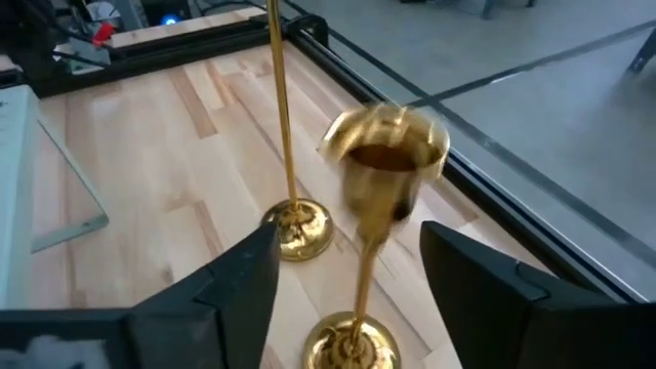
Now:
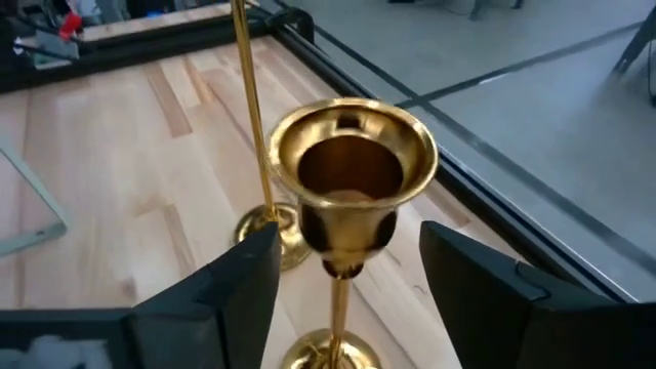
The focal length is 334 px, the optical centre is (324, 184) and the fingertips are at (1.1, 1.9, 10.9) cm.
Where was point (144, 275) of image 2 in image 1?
[179, 263]
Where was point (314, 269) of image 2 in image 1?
[333, 258]
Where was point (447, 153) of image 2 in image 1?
[456, 152]
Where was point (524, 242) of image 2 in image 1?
[533, 240]
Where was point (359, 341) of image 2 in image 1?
[376, 323]
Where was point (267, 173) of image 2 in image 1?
[292, 171]
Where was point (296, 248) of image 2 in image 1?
[317, 240]
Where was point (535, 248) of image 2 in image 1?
[544, 246]
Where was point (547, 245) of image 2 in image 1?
[557, 244]
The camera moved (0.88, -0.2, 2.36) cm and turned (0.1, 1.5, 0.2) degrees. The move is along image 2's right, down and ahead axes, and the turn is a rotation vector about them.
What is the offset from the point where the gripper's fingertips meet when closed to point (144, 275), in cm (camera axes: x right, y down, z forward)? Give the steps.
Match in image 1: (179, 263)
Lens distortion: small
With the camera's turn undone = (179, 263) rotated by (-0.1, -1.5, -0.2) degrees = (169, 265)
Parallax in x = 169 - 144 = 25 px
Pixels from centre = 169 - 324 = -155 px
Depth = (focal length * move right - pixels from centre * move ahead) / parallax = (334 * 0.88 - (-155) * 2.36) / 25 = (293.92 - (-365.8)) / 25 = 659.72 / 25 = 26.4 cm
Right of the camera ≈ -14.4 cm
Down from the camera ≈ 7.2 cm
Offset = (right, down, depth) - fingertips = (-14.4, 7.2, 26.4) - (1.1, 1.9, 10.9) = (-15.5, 5.3, 15.5) cm
Between the fingers? no
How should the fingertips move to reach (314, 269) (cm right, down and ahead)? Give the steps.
Match in image 1: (333, 258)
Lens distortion: small
With the camera's turn undone = (333, 258) rotated by (-0.1, -1.5, -0.2) degrees = (325, 259)
Parallax in x = 325 - 314 = 11 px
Pixels from centre = 325 - 324 = 1 px
Depth = (focal length * move right - pixels from centre * move ahead) / parallax = (334 * 0.88 - 1 * 2.36) / 11 = (293.92 - 2.36) / 11 = 291.56 / 11 = 26.5 cm
Right of the camera = (x - centre x) * depth / focal length = (314 - 324) * 26.5 / 334 = -0.8 cm
Down from the camera = (y - centre y) * depth / focal length = (269 - 184) * 26.5 / 334 = 6.7 cm
Offset = (right, down, depth) - fingertips = (-0.8, 6.7, 26.5) - (1.1, 1.9, 10.9) = (-1.9, 4.8, 15.6) cm
Between the fingers? no
